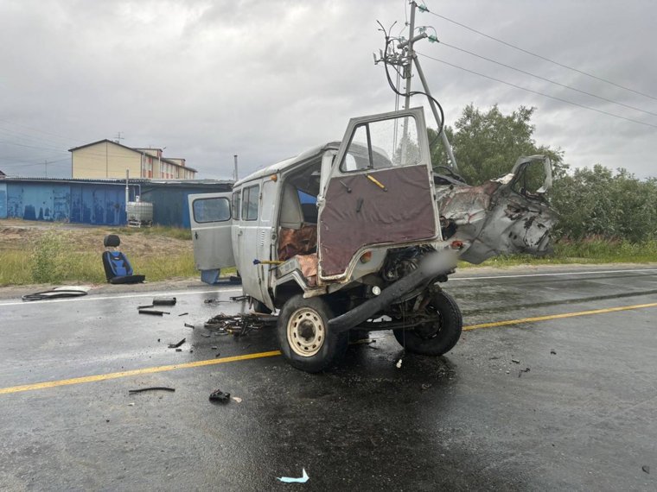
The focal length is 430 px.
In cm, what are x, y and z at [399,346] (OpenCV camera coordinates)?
(92, 130, 562)

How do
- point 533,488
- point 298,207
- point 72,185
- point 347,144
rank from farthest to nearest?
1. point 72,185
2. point 298,207
3. point 347,144
4. point 533,488

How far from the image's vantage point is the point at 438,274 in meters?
4.22

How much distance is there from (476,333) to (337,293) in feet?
8.93

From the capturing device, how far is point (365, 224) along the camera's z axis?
4.11m

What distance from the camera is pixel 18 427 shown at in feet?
10.7

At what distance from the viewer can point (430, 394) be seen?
4.12 m

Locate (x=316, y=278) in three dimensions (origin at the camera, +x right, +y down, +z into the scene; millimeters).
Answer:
(-120, 334, 4473)

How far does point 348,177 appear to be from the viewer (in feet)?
13.8

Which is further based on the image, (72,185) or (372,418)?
(72,185)

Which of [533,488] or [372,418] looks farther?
[372,418]

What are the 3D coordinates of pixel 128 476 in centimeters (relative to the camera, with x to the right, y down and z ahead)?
(-125, 145, 272)

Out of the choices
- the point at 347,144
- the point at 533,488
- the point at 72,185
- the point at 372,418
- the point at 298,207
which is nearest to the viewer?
the point at 533,488

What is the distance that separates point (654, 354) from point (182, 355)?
6.04 metres

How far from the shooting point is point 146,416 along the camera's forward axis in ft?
11.6

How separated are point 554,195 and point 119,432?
22541mm

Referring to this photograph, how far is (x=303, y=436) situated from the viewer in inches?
130

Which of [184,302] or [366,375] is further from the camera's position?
[184,302]

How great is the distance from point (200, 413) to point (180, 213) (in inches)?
1237

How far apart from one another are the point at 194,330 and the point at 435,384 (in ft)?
11.4

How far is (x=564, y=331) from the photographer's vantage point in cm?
673

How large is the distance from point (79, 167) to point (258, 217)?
65.6 metres

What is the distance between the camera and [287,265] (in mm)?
4902
